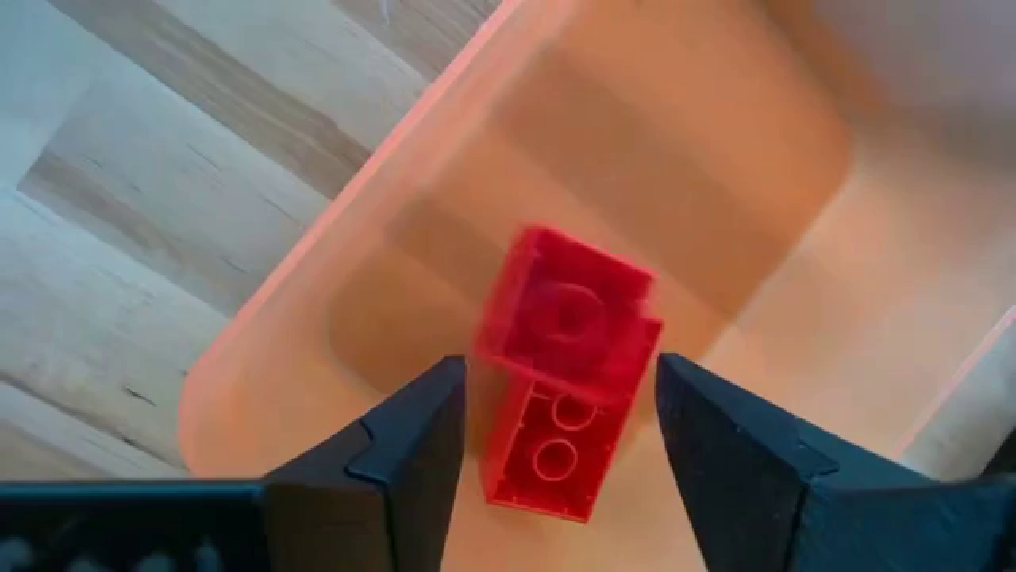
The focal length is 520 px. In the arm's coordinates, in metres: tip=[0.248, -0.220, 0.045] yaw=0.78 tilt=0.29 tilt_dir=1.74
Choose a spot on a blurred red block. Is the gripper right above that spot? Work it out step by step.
Blurred red block: pixel (567, 318)
Going straight down, the gripper lands at: (546, 352)
Error right in the picture: about 0.006 m
Error up in the picture: about 0.009 m
Picture right, in the arm's axes = (cos(yaw), sin(yaw)) = (cos(0.78), sin(0.78)) = (0.711, 0.703)
Picture up, in the arm's axes = (-sin(yaw), cos(yaw)) = (-0.703, 0.711)
Move = error right * picture right + error up * picture up = 0.006 * (0.711, 0.703) + 0.009 * (-0.703, 0.711) = (-0.002, 0.011) m
New position = tip + move = (0.248, -0.220) + (-0.002, 0.011) = (0.246, -0.209) m
Distance to move = sqrt((-0.002)^2 + 0.011^2) = 0.011 m
Lined up (within 0.02 m)? 0.011 < 0.02, so yes
